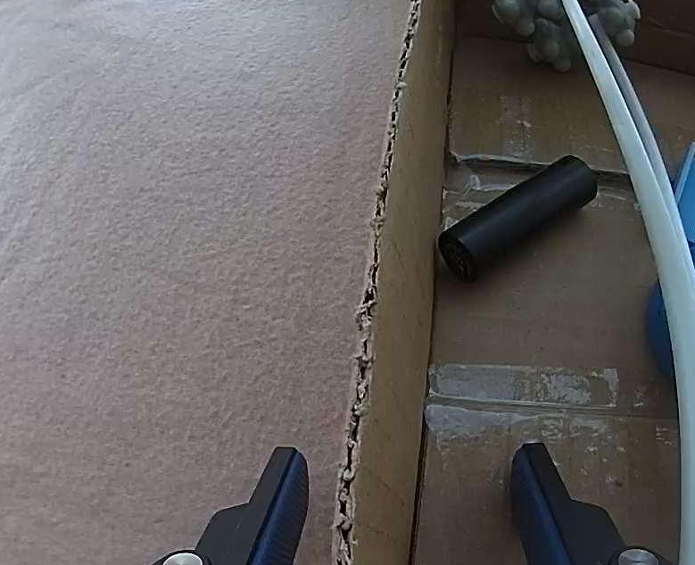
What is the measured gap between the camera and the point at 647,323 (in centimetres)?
13.9

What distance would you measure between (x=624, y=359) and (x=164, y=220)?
148 mm

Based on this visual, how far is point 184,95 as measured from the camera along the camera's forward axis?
0.691 ft

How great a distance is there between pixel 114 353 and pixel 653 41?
0.777ft

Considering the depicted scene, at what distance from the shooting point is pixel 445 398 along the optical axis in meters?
0.13

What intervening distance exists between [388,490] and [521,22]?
16.5cm

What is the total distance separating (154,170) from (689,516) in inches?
7.64

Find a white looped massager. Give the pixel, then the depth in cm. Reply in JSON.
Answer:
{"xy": [651, 224], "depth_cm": 11.6}

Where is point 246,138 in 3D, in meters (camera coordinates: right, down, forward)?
(-0.037, -0.052, 0.193)

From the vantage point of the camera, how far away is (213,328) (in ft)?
0.51

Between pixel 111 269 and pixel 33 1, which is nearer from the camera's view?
pixel 111 269

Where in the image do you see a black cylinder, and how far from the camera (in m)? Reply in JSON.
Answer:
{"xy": [517, 219], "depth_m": 0.145}

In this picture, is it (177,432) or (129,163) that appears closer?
(177,432)

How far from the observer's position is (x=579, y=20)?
0.446 feet

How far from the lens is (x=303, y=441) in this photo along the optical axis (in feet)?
0.44

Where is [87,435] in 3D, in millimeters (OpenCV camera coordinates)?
(-74, 41, 140)

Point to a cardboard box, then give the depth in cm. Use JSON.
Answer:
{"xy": [384, 224], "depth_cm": 9.2}

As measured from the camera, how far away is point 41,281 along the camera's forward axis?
0.17 m

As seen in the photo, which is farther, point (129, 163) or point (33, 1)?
point (33, 1)

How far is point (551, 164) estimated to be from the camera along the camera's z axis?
155 mm
